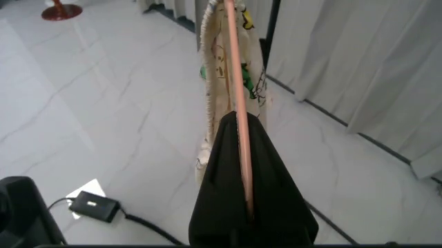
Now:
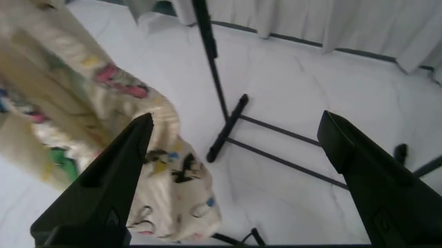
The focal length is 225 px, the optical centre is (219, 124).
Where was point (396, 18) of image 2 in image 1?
[419, 127]
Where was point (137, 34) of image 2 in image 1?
[193, 57]
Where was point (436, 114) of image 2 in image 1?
[435, 227]
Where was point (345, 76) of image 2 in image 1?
[360, 160]
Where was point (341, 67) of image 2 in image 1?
[359, 150]
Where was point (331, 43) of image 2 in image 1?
[356, 127]
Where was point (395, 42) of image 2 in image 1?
[413, 147]
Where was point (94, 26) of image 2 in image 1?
[160, 38]
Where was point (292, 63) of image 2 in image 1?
[316, 131]
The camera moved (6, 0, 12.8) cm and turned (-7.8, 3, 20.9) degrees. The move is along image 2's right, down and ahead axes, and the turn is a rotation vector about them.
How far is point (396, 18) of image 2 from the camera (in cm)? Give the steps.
Same point in image 1: (419, 127)
Lens distortion: too large to triangulate
Depth by eye ≈ 102.8 cm
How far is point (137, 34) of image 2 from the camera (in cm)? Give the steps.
Same point in image 1: (193, 57)
Lens distortion: small
With the camera's turn undone = (193, 57) rotated by (7.8, -3, -20.9) degrees = (150, 39)
Parallax in x = 150 - 137 = 13 px
Pixels from centre = 150 - 219 = -69 px
Depth = (focal length · move right - pixels from centre · move ahead) / parallax = (225 · 6 - (-69) · 12.8) / 13 = (1350 - (-883.2)) / 13 = 2233.2 / 13 = 171.8 cm
